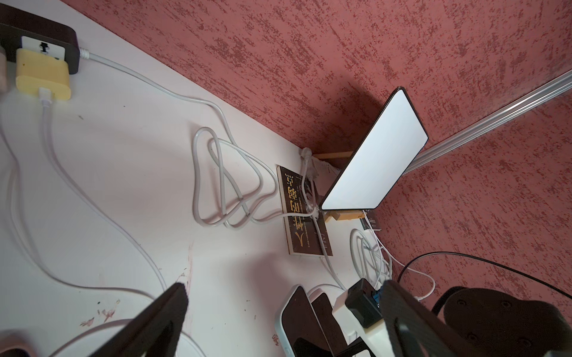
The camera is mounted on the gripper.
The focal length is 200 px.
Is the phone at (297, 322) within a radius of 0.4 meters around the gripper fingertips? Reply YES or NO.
YES.
